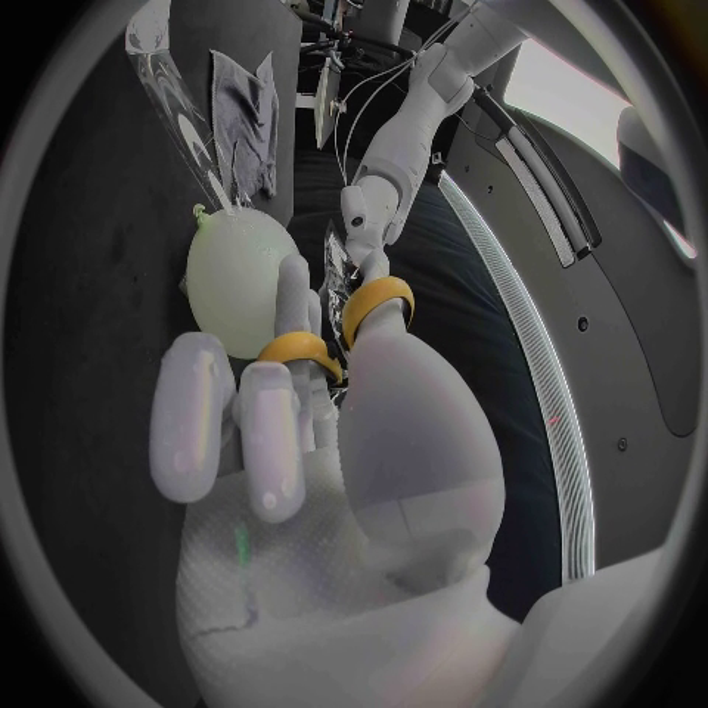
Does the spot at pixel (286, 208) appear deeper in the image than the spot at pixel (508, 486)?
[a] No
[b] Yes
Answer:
[a] No
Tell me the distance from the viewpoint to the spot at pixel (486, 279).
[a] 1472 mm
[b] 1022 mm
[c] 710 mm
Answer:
[a] 1472 mm
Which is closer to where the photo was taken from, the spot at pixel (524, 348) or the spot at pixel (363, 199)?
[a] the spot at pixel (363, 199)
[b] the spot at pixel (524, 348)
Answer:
[a] the spot at pixel (363, 199)
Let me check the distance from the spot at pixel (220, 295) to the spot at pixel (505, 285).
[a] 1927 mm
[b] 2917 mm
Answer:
[a] 1927 mm
